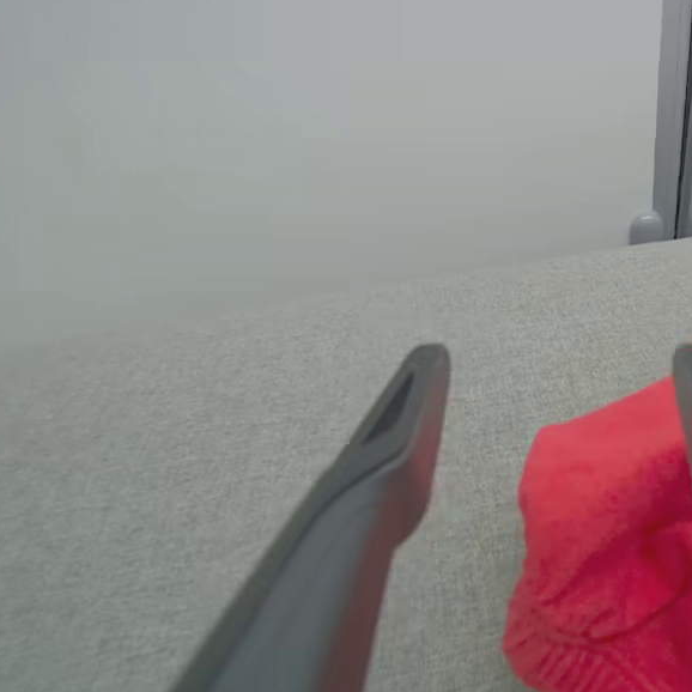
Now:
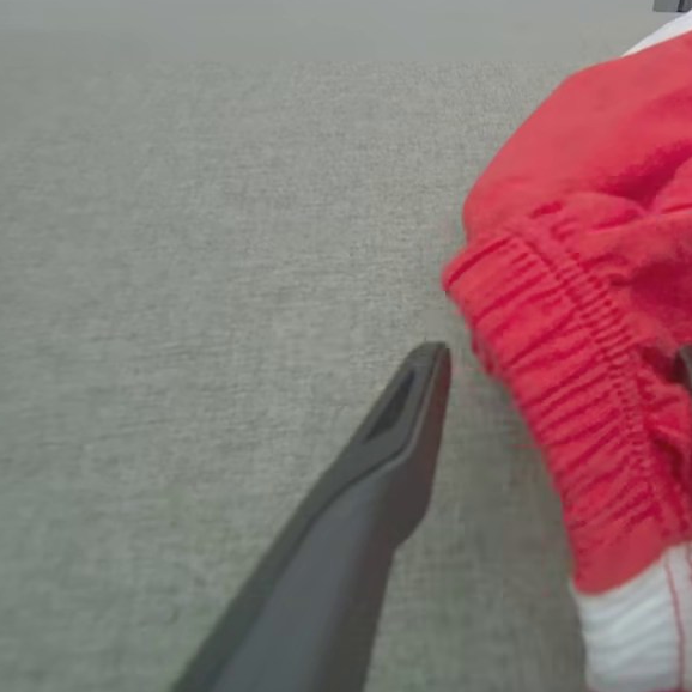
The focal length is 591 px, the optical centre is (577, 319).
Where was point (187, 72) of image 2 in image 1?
[160, 452]
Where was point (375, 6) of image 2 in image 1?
[376, 224]
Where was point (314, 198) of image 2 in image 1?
out of view
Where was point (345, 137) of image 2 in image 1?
hidden
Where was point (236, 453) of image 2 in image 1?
out of view
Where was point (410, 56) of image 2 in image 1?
hidden
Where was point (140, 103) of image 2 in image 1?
[104, 520]
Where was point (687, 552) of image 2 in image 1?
out of view
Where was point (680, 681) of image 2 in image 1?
out of view
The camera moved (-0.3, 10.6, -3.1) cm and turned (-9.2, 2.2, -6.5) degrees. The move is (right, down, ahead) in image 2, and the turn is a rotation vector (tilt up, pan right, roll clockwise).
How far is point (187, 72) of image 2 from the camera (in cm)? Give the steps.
In image 1: (160, 452)
Lens distortion: too large to triangulate
Estimated depth ≈ 25.7 cm
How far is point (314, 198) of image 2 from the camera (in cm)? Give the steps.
In image 1: out of view, so can't triangulate
Estimated depth ≈ 19.0 cm
